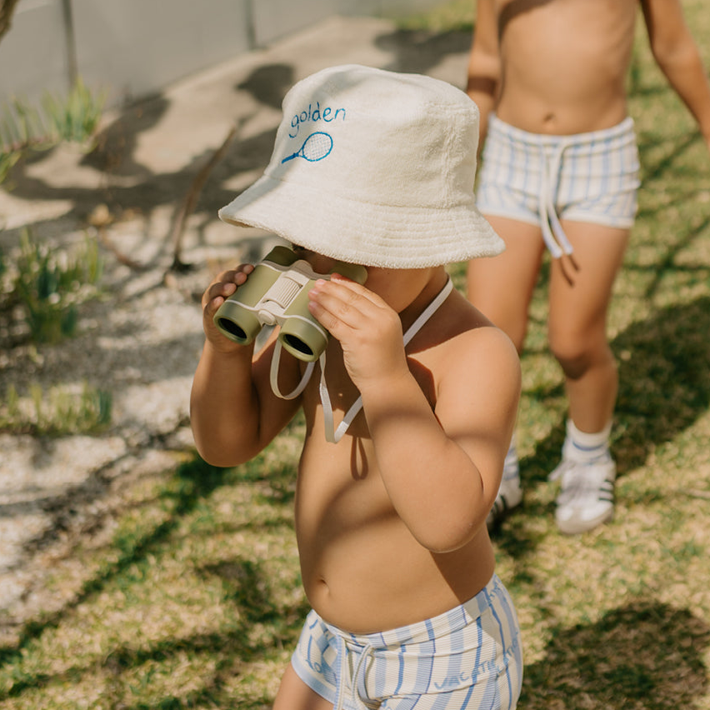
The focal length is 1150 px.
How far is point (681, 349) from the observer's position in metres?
4.26

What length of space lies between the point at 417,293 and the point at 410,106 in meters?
0.32

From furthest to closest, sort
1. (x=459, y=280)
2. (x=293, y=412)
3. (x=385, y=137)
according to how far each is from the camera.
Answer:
(x=459, y=280) > (x=293, y=412) > (x=385, y=137)

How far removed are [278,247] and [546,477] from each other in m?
2.02

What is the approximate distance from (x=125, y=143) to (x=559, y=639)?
3.82m

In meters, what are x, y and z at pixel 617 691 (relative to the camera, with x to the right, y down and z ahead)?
(0.63, 0.80, 2.74)

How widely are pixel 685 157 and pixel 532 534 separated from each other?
3504 mm

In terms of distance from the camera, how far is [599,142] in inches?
120

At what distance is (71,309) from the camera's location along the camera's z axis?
366cm

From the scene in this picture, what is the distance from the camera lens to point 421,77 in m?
1.76

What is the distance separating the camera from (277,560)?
321cm

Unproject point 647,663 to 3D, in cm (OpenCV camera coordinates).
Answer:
(72, 76, 282)

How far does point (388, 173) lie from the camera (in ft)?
5.33

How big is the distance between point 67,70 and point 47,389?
8.63 feet

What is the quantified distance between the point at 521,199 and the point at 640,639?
46.9 inches

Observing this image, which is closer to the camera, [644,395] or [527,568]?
[527,568]

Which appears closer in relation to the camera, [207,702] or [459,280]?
[207,702]

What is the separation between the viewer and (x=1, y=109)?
548 cm

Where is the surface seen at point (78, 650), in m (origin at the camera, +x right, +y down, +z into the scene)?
(-0.69, 0.73, 2.89)

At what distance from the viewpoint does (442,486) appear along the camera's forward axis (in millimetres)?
1613

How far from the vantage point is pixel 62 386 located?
392 cm

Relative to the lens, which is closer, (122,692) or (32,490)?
(122,692)

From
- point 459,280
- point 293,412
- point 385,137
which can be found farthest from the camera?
point 459,280
